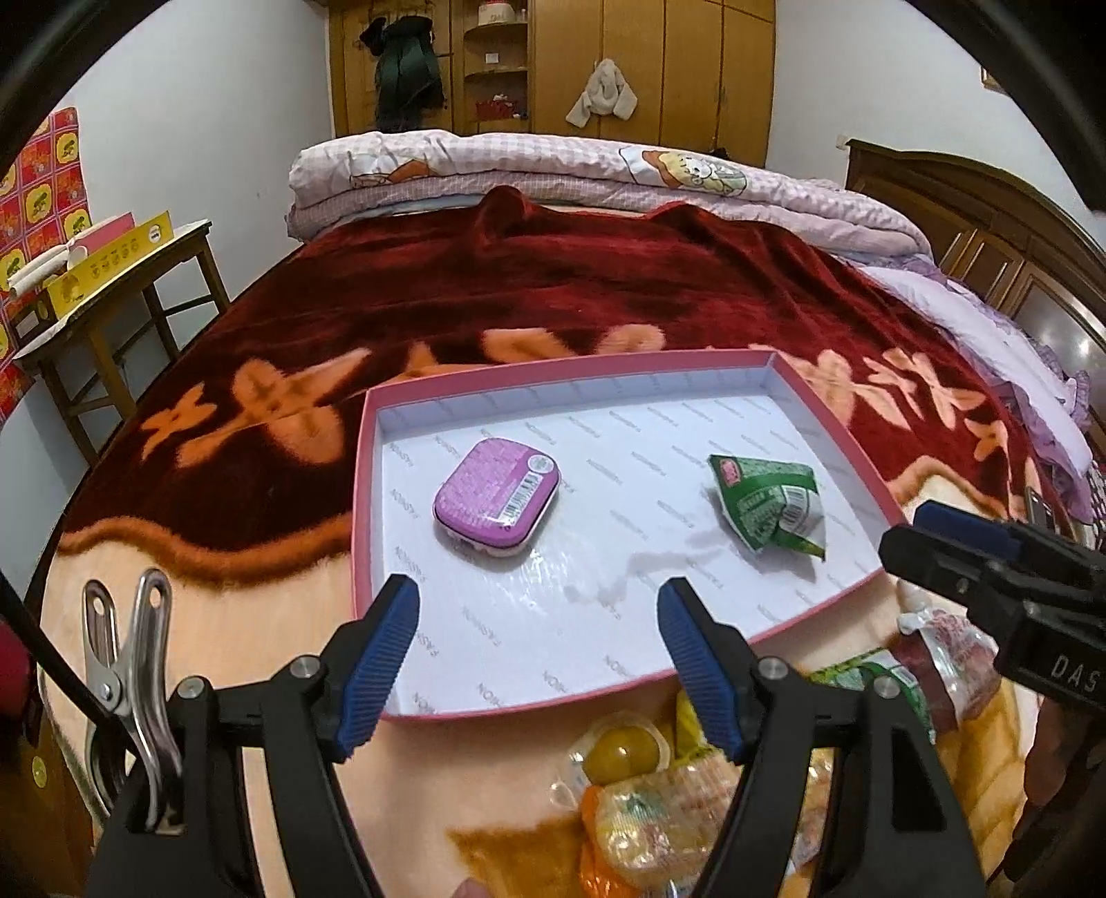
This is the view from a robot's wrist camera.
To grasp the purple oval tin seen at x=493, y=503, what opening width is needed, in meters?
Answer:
I'd put it at 0.047 m.
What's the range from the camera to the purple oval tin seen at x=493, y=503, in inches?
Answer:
That's 7.4 in.
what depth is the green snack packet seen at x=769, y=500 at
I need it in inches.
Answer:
7.0 in.
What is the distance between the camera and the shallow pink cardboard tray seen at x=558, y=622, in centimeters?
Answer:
The camera is 17.2 cm from the shallow pink cardboard tray seen at x=558, y=622.
